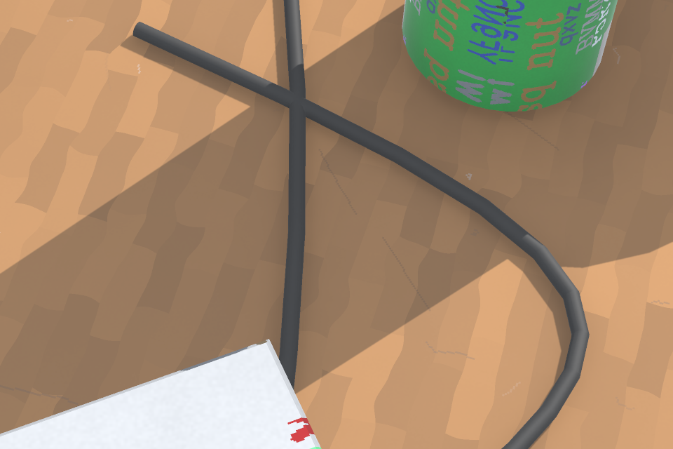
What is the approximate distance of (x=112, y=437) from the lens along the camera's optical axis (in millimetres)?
222

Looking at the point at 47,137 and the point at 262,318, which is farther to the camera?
the point at 47,137

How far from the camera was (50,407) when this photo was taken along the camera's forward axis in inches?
18.18

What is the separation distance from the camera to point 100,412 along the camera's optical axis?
0.224 m

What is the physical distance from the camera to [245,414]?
0.737 feet

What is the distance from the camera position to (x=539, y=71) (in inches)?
19.86

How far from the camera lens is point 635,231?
504 millimetres

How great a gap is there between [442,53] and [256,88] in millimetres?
58

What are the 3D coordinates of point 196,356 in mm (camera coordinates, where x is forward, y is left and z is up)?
(473, 39, -37)

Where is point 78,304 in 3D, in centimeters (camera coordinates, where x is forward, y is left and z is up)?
(48.1, 7.3, -2.3)

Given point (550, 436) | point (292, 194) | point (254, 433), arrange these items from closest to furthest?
point (254, 433) → point (550, 436) → point (292, 194)

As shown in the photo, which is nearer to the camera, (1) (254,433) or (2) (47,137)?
(1) (254,433)

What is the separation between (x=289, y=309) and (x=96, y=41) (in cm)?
11.8

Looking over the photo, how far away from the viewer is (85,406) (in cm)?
22.4

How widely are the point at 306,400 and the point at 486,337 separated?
0.055m

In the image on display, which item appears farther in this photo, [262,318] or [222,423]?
[262,318]

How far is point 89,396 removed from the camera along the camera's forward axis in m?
0.464

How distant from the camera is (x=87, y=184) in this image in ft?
1.654

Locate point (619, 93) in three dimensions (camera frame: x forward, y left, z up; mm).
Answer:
(533, -89, 41)

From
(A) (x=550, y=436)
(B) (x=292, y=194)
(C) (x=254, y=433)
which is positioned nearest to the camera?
(C) (x=254, y=433)

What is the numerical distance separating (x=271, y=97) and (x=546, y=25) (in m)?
0.089

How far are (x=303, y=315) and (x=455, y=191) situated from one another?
2.40 inches
